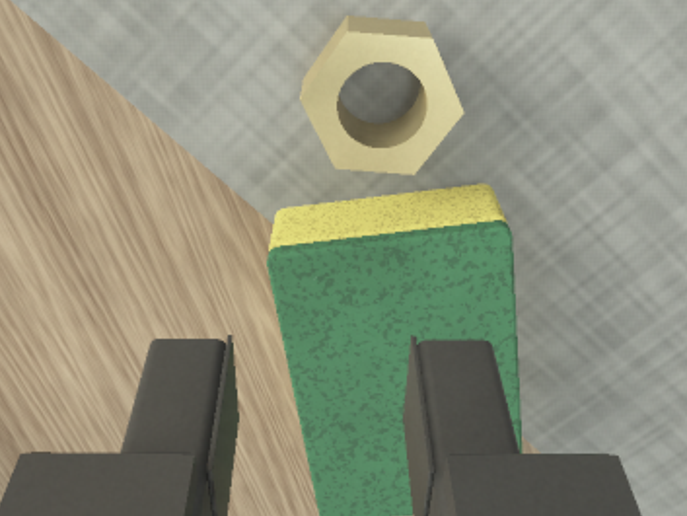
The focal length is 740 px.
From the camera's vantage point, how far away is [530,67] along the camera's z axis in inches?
8.36

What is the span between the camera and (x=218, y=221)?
23.9cm

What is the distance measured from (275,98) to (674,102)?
0.386ft

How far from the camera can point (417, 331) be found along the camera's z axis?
0.722 feet

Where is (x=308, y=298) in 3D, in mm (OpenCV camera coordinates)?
(-10, 11, 214)

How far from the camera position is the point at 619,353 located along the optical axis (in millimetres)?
263

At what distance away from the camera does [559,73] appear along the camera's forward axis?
0.21m

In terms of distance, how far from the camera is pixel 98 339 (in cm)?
26.2

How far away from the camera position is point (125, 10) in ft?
0.67

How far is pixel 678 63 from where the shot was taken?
8.33 inches

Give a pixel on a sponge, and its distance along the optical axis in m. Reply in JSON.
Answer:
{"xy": [366, 322], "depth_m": 0.218}

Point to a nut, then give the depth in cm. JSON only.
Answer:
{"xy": [396, 135], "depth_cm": 20.9}

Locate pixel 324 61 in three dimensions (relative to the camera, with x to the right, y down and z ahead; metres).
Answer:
(-0.005, -0.053, 0.195)
